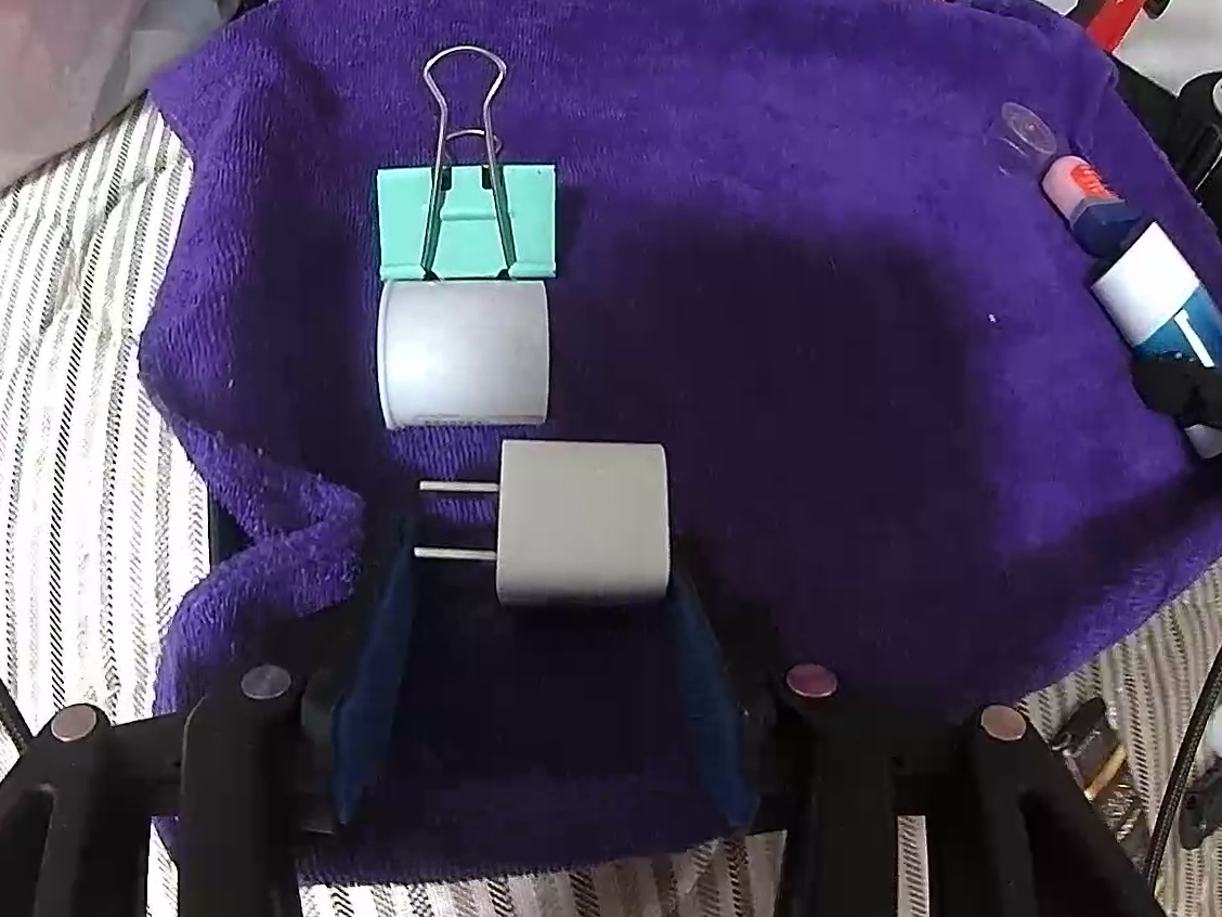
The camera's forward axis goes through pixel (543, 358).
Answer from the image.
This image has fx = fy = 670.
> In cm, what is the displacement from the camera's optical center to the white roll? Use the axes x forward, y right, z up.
[11.9, -1.3, 0.5]
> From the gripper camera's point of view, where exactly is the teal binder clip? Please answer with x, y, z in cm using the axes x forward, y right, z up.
[14.8, -1.6, 3.8]
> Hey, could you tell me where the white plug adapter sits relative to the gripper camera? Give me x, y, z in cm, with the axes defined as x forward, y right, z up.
[10.5, 0.8, -2.5]
